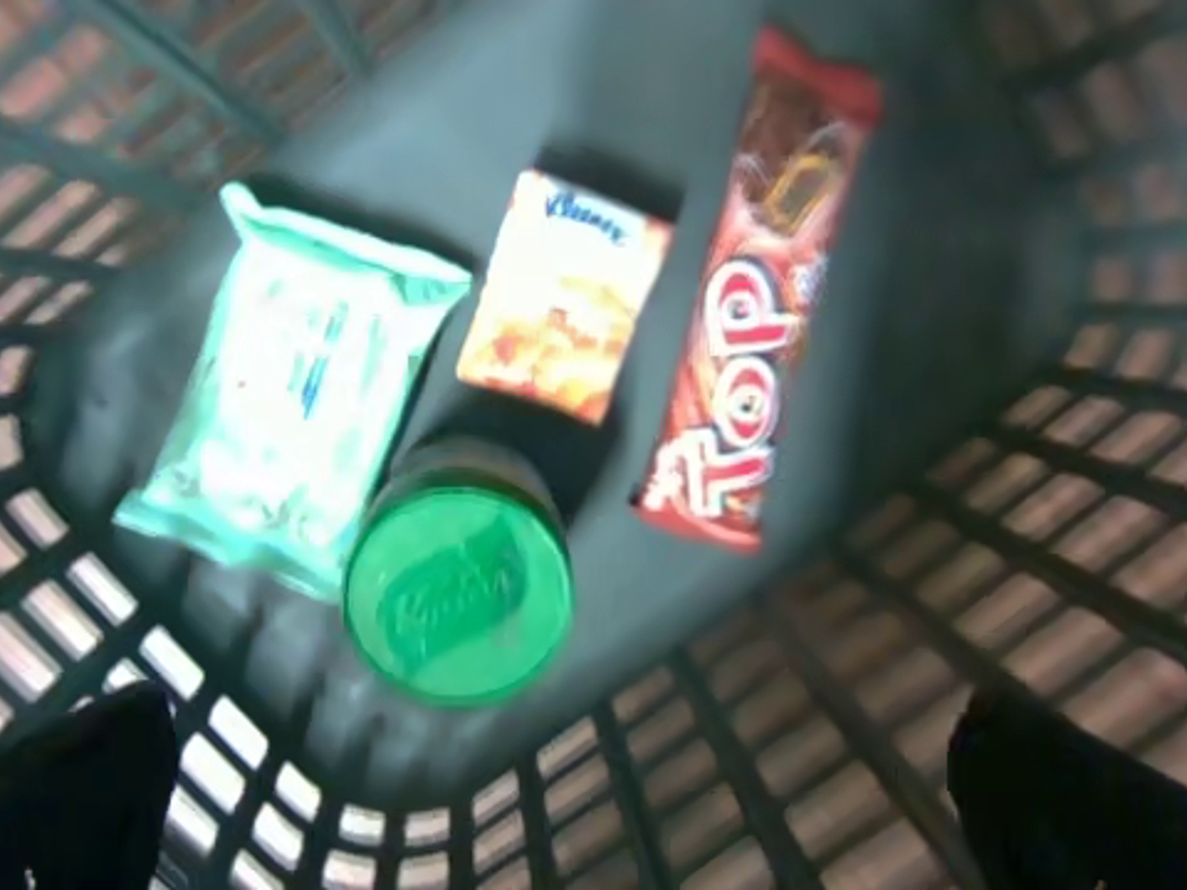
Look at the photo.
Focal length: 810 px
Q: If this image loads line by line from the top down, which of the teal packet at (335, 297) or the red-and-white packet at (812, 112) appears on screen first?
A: The red-and-white packet.
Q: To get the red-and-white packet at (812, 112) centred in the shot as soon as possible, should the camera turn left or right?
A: Right.
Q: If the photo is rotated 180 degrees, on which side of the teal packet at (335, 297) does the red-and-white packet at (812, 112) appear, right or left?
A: Left.
